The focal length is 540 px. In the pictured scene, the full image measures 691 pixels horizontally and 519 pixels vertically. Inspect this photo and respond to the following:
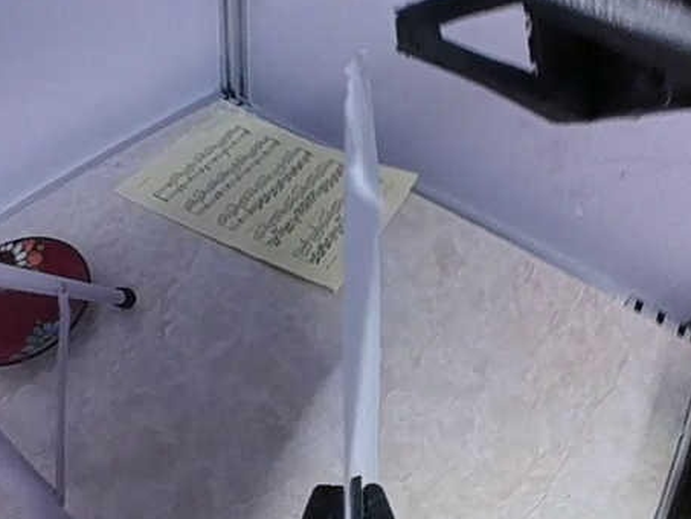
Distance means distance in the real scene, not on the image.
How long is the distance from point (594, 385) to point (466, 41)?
38.1cm

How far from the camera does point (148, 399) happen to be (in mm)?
409

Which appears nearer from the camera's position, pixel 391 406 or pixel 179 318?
pixel 391 406

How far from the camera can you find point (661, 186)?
50.0 cm

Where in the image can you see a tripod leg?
(61,393)

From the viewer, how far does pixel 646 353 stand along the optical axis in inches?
18.74

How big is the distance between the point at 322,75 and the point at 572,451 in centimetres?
54.8

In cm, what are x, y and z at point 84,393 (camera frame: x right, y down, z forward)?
(-21.7, 11.3, 40.5)

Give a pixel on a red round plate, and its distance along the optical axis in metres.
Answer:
(3,315), 0.439 metres

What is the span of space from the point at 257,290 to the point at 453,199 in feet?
0.994

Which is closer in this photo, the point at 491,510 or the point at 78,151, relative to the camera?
the point at 491,510

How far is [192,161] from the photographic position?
0.635 meters

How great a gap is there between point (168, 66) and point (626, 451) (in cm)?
70.5

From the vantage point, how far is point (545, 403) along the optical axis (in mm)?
434

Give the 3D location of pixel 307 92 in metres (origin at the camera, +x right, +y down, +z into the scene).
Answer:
(-0.053, -0.234, 0.730)

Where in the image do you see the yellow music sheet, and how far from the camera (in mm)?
(263, 185), 609 mm

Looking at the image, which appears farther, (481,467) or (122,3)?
(122,3)

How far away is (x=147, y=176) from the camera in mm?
606

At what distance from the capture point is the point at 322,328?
0.475 meters

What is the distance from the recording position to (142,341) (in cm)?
44.7
